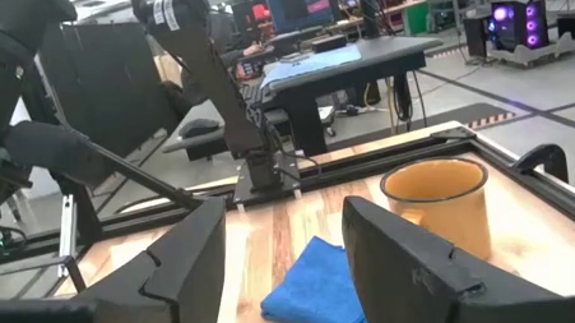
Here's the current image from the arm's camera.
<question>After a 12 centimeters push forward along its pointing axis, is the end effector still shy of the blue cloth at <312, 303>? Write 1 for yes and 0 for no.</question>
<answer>1</answer>
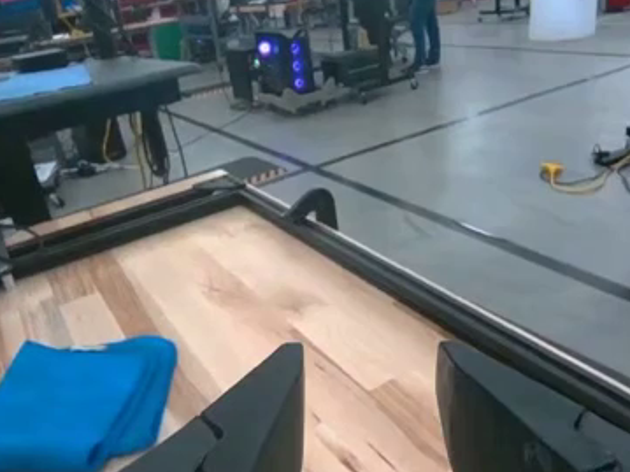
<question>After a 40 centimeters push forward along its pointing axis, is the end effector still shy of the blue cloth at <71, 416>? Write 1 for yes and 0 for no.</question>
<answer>0</answer>
